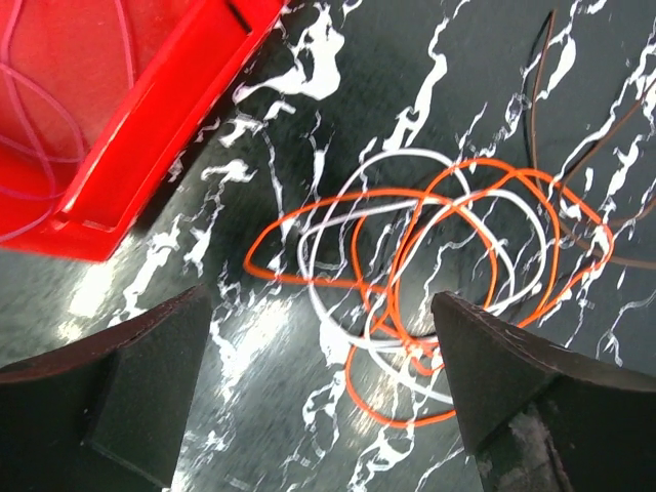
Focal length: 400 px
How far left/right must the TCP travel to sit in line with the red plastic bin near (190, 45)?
Approximately 45 millimetres left.

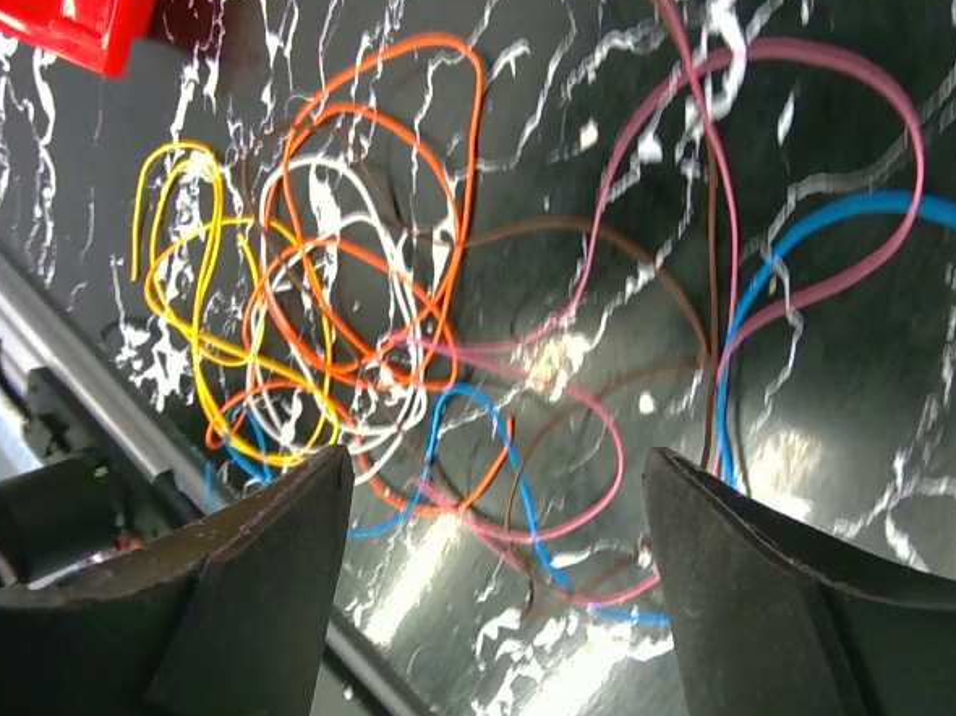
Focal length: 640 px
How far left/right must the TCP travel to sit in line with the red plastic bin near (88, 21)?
Approximately 172 millimetres left.

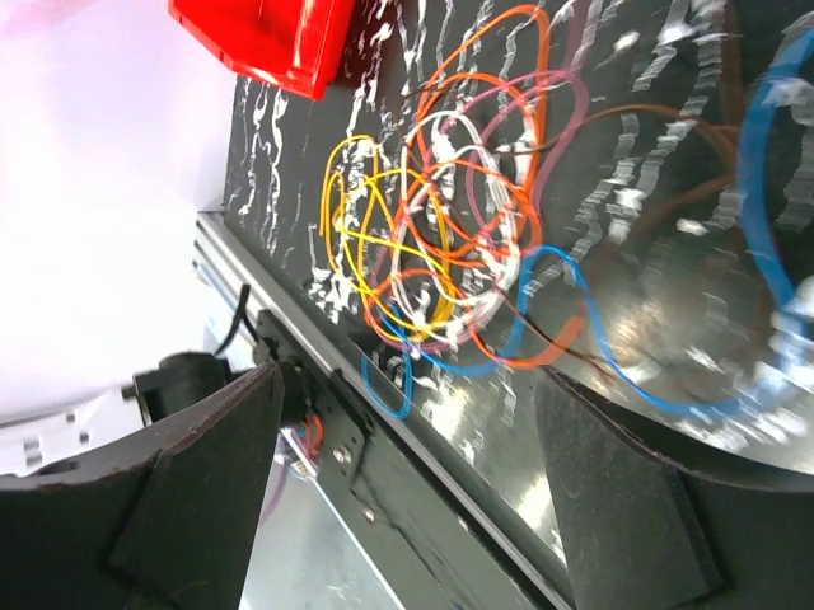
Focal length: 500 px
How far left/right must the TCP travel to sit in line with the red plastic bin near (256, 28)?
Approximately 140 millimetres left.

